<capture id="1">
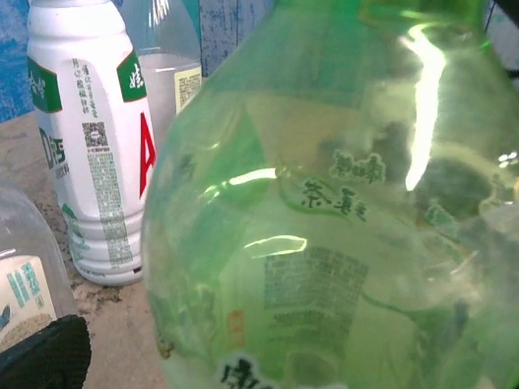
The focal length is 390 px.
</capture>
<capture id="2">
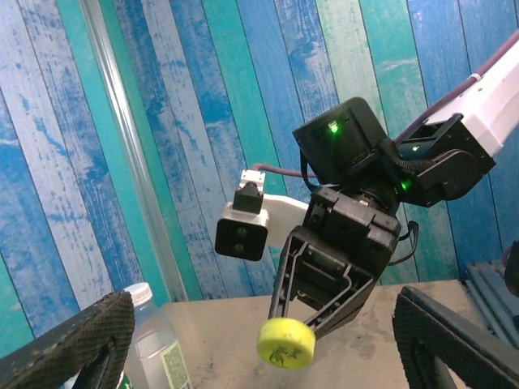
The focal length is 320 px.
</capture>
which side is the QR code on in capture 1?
left
